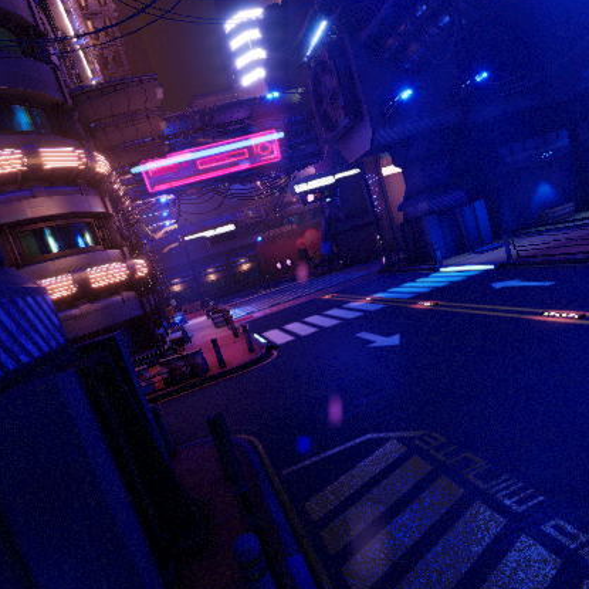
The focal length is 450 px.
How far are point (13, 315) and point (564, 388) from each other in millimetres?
7709

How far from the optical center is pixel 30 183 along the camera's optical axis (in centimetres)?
1821

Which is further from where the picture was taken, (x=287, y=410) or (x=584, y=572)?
(x=287, y=410)

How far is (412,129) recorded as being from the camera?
2614 centimetres

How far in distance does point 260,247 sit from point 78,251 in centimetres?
4845

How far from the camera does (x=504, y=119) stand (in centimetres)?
2767

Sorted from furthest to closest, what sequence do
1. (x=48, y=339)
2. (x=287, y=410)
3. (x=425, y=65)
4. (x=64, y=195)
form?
(x=425, y=65), (x=64, y=195), (x=287, y=410), (x=48, y=339)

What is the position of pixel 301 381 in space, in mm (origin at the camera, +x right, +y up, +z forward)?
(207, -2315, 11834)

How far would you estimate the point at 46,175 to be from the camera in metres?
18.5

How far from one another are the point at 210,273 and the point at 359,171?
3968cm

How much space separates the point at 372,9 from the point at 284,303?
1729 centimetres

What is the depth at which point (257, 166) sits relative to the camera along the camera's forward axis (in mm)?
44215

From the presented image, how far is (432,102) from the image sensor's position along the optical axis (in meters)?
25.9

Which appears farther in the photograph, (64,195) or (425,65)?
(425,65)

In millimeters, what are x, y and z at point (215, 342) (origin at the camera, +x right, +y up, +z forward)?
(-2651, -1679, 15394)

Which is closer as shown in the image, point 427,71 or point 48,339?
point 48,339

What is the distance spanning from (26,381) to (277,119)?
42.4m

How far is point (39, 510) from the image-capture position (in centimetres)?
362

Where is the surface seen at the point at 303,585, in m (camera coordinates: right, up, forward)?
(0.09, -2.87, 4.25)

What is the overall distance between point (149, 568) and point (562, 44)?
34.9 meters

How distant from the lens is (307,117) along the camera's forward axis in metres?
44.9

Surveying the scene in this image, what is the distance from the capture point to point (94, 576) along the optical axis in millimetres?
3726

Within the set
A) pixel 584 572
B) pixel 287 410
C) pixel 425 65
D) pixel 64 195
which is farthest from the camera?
pixel 425 65
